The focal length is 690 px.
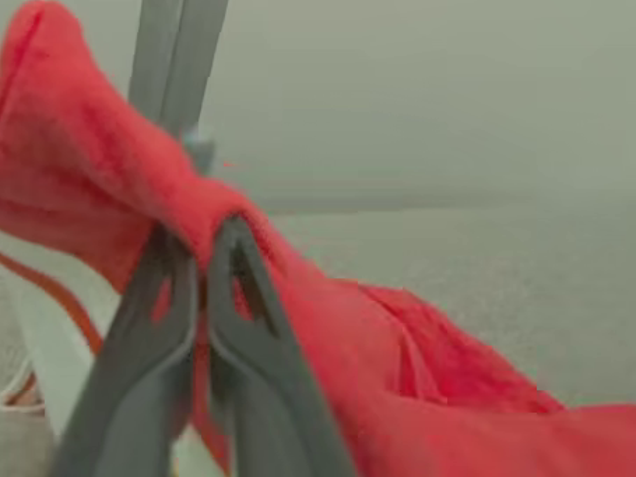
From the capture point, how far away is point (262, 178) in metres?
0.76

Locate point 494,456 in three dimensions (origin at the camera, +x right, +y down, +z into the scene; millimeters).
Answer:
(64, 81, 277)

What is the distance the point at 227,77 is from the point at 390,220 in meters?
0.27

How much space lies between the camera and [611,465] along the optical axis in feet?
0.97

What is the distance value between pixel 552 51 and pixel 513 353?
0.50 meters

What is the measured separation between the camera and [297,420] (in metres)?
0.07

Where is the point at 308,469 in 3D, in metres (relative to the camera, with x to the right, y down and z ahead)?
(-0.001, 0.022, 0.068)

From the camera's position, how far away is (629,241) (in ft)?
1.69

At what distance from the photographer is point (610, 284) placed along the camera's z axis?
464 millimetres

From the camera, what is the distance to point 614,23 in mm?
786

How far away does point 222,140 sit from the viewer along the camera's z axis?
2.281 ft

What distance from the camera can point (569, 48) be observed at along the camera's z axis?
0.79 meters

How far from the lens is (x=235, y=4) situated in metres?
0.59

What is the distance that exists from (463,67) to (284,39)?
212mm

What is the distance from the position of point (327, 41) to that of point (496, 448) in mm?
463

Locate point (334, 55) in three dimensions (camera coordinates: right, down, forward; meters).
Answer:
(0.016, -0.179, 0.671)

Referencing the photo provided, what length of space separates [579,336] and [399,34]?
0.38m
